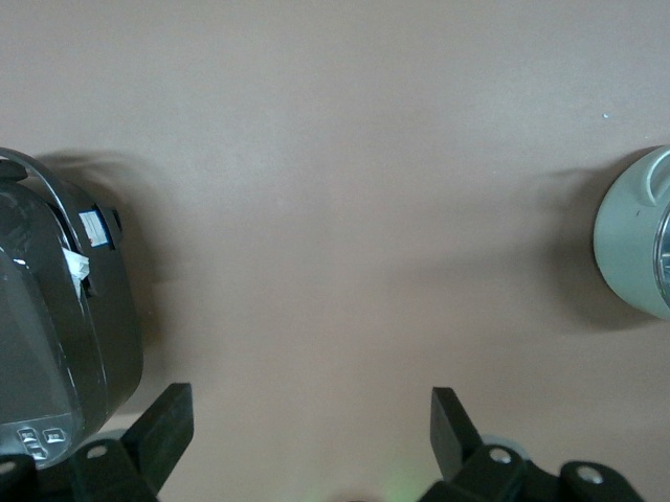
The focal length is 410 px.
### Can you tell how far the spot at pixel 441,130 is from the camera? Use metres. Round it. Tell me briefly.
Looks like 0.57 m.

### What's the range from the camera to the spot at pixel 186,112? Use metres. Round it. Answer in a sentence.
That's 0.57 m.

### Tell me the distance from the camera to the rice cooker at pixel 52,315. Use metres. Round it. Answer in a sentence.
The depth is 0.44 m.

### how far away is the rice cooker at pixel 52,315 from the spot at pixel 131,107
Use metres. Round it. Tell me briefly.
roughly 0.30 m

